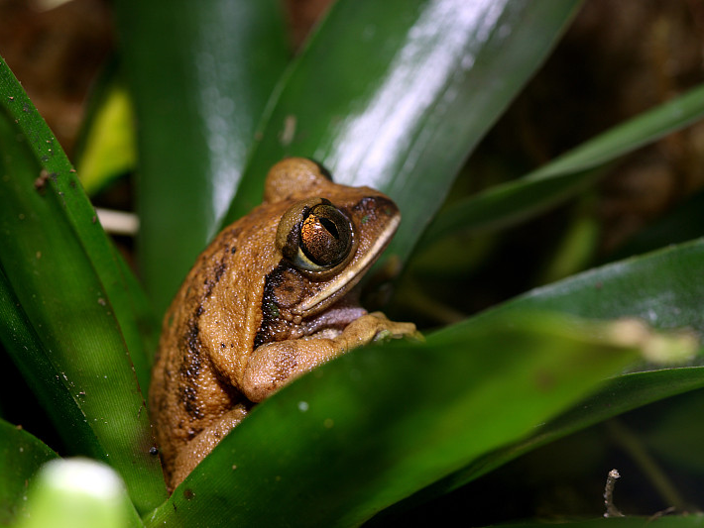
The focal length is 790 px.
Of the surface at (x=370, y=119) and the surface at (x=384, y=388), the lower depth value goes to the surface at (x=384, y=388).
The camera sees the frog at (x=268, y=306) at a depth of 11.8 centimetres.
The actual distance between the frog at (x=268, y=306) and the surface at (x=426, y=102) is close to 4.3 centimetres.
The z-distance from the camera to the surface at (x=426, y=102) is 12.9 centimetres.
